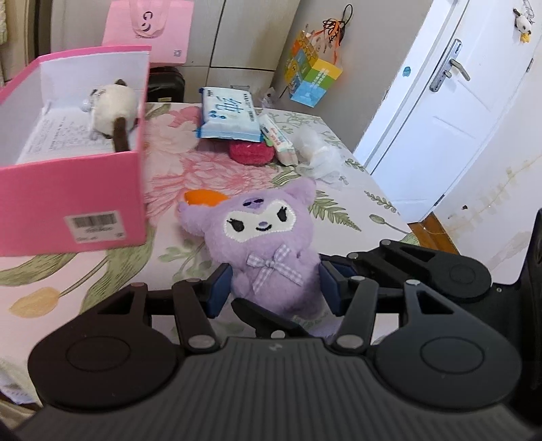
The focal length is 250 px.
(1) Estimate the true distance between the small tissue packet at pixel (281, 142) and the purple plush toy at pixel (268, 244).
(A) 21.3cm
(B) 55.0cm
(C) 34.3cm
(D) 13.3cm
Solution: (A) 21.3cm
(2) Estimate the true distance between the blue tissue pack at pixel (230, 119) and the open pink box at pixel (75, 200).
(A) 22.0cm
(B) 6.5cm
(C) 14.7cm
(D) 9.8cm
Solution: (A) 22.0cm
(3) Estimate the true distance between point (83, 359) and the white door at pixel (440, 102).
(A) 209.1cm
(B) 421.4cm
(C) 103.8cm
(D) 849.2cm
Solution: (C) 103.8cm
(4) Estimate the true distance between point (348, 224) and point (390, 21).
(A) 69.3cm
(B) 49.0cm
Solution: (A) 69.3cm
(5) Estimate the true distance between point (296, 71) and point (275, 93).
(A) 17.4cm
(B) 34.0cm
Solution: (B) 34.0cm
